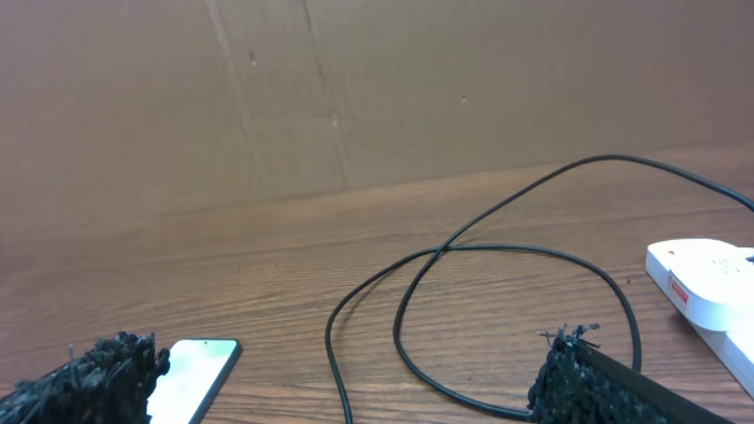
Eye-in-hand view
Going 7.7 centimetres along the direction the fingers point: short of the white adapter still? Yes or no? yes
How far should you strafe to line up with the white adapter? Probably 23.3 centimetres to the right.
